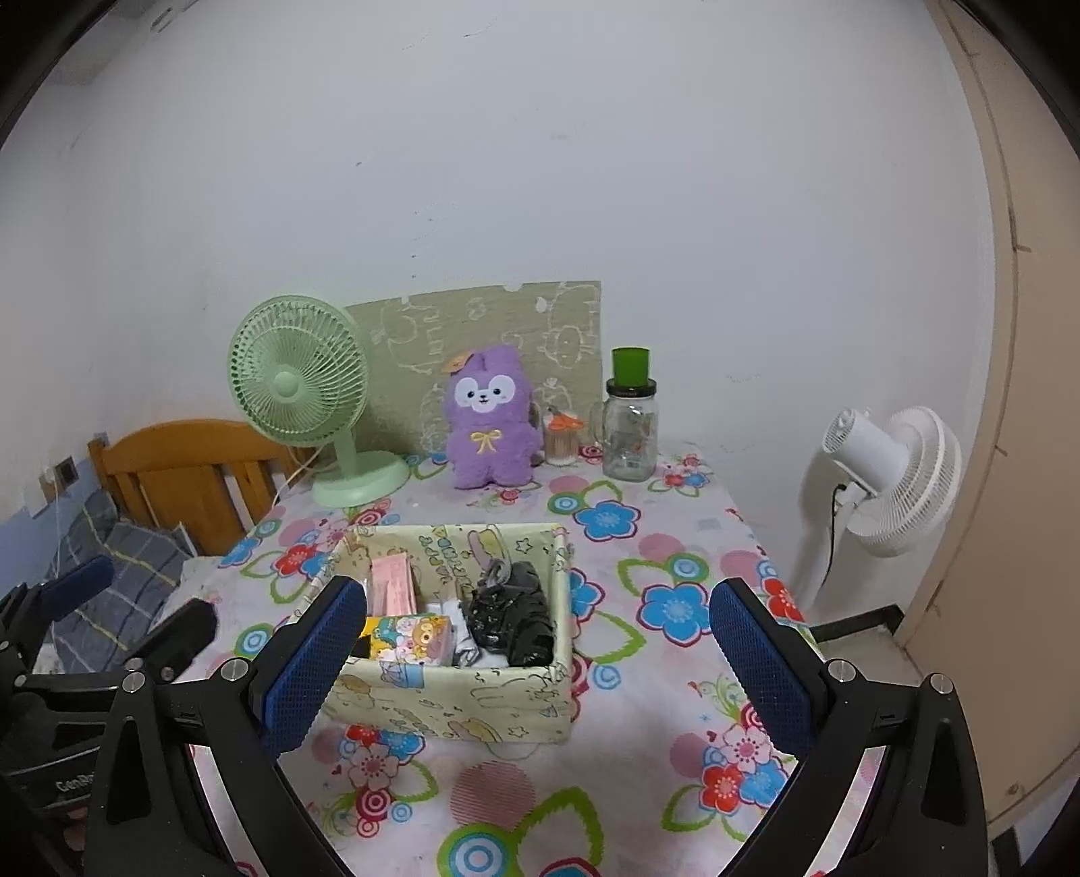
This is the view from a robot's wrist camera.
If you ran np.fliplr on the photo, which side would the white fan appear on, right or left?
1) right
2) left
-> 2) left
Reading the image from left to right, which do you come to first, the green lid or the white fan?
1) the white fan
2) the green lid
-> 2) the green lid
